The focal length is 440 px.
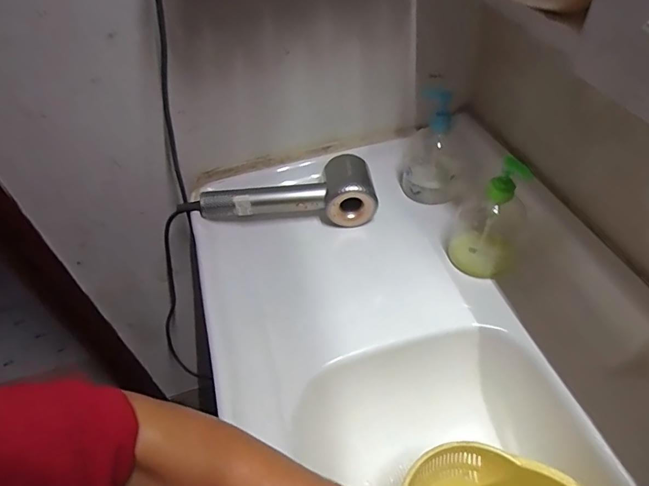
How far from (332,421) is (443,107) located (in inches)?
17.04

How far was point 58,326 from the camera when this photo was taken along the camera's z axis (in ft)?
3.15

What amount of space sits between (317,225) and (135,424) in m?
0.41

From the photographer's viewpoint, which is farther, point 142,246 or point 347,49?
point 142,246

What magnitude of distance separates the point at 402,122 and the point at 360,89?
0.332ft

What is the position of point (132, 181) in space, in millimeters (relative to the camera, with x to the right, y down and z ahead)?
(-300, -96, 682)

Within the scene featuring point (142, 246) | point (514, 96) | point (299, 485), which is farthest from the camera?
point (142, 246)

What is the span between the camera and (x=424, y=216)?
0.70 metres

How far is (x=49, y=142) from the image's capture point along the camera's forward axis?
0.60 meters

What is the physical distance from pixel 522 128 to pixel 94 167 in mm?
659

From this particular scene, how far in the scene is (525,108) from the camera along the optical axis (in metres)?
0.69

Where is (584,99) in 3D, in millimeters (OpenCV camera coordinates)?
(371, -206, 633)

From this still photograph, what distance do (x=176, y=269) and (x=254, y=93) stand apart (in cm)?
36.9

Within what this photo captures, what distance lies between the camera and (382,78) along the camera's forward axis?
2.222ft

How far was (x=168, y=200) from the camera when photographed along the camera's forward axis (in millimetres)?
730

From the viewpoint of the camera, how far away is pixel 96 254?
79.6cm

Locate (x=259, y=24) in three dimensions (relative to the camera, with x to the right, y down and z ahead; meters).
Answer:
(-0.080, -0.270, 0.540)

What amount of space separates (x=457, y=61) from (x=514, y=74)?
0.296 feet

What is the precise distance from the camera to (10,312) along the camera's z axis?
1.40 metres

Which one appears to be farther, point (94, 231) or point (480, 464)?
point (94, 231)

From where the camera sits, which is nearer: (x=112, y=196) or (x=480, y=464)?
(x=480, y=464)

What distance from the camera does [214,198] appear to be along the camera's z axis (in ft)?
2.12

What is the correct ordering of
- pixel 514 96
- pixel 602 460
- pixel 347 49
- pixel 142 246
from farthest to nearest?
1. pixel 142 246
2. pixel 514 96
3. pixel 347 49
4. pixel 602 460
